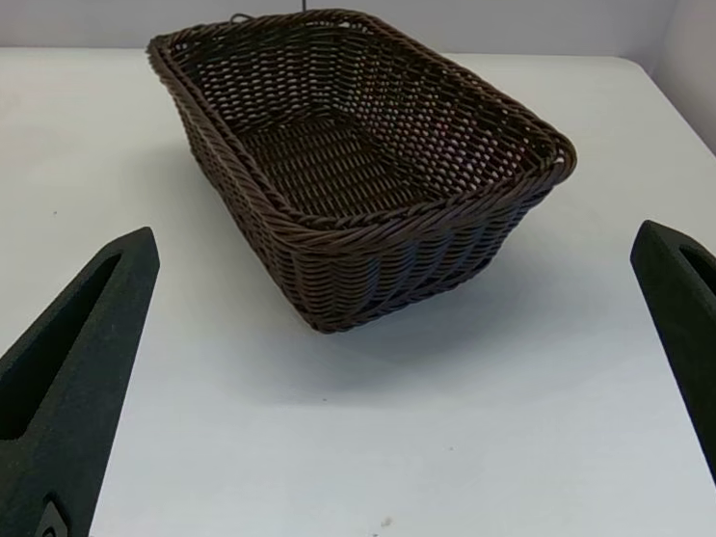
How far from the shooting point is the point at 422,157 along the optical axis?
0.509 metres

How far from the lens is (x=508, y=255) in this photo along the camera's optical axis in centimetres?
47.5

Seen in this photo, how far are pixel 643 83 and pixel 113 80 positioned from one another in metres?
0.602

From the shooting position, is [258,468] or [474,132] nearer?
[258,468]

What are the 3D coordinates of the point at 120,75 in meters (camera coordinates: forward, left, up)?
(0.682, 0.270, 0.221)

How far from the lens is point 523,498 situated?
323mm

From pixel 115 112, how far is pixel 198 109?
25.5cm

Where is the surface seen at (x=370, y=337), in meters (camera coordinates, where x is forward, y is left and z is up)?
(0.401, -0.007, -0.044)

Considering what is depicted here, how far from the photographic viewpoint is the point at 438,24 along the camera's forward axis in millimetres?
726

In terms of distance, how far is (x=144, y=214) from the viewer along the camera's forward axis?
1.593 feet

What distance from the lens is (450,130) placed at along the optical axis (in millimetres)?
483

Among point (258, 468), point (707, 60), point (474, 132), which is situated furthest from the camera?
point (707, 60)

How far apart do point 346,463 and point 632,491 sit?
0.496 feet

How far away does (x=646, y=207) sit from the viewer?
1.763ft

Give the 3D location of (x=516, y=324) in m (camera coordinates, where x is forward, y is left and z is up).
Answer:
(0.422, -0.103, -0.037)

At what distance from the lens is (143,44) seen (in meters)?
0.721

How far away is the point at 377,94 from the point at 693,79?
0.376m

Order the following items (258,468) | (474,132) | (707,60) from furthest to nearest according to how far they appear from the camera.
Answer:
(707,60), (474,132), (258,468)

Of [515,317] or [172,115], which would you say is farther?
[172,115]

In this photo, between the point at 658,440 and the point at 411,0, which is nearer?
the point at 658,440

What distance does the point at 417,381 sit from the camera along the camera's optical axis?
0.377 metres

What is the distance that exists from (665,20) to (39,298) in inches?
28.61

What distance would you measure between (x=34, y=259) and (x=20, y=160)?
156mm
